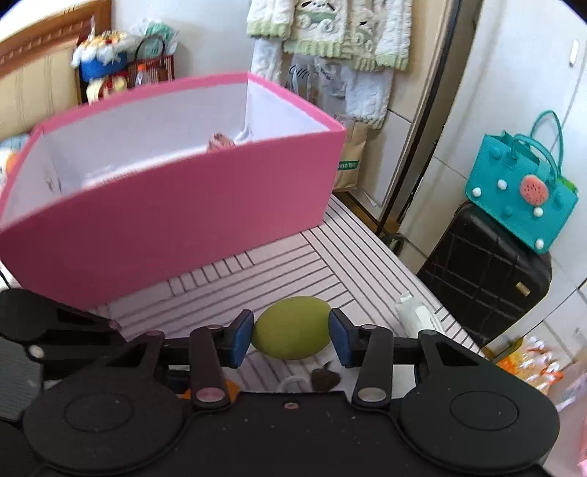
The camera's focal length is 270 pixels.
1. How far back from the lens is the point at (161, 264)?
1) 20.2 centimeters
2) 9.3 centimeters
1)
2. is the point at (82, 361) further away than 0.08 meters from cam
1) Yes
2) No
1)
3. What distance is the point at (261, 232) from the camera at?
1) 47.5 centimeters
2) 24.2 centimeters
2)
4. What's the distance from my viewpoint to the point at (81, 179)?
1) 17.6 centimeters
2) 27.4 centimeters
2)
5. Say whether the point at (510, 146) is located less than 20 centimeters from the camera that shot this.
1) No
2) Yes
1)
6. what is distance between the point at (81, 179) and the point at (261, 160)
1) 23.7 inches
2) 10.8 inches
2)
